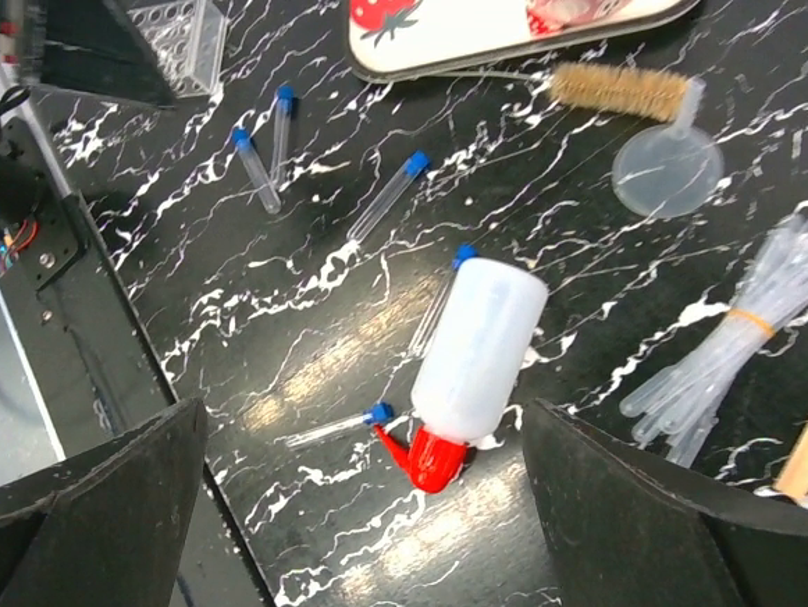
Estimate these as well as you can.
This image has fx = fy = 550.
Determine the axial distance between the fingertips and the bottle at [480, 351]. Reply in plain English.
The remaining forward travel before the fingers are even with the bottle at [480, 351] is 12.5 cm.

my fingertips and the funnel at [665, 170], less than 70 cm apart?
yep

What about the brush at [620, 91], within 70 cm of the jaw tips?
yep

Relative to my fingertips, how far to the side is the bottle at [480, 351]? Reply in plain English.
Seen from the wrist camera, the bottle at [480, 351] is offset from the fingertips by 7.0 cm right.

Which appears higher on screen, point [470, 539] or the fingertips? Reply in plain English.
The fingertips are higher in the photo.

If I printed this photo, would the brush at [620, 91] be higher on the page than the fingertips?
Yep.

